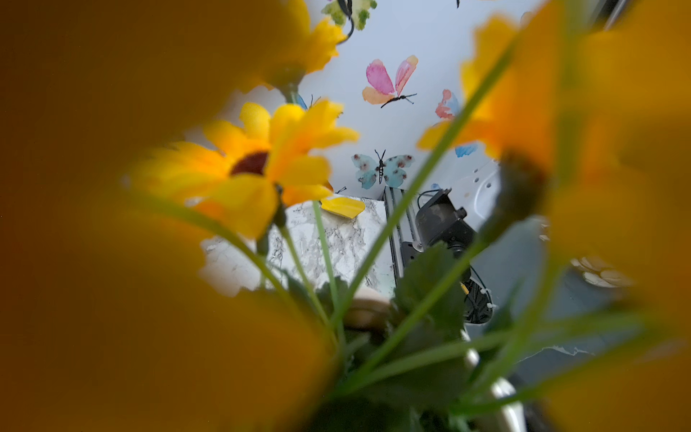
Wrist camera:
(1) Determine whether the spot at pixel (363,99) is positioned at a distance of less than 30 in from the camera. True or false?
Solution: true
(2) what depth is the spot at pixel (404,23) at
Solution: ~17.5 in
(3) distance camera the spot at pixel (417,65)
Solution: ~19.0 in
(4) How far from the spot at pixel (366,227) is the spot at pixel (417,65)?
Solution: ~12.6 in
